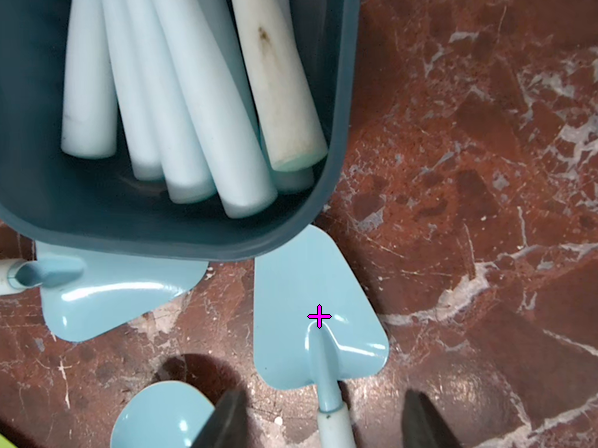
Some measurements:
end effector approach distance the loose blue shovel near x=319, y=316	99 mm.
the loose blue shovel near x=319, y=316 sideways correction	Left: 3 mm.
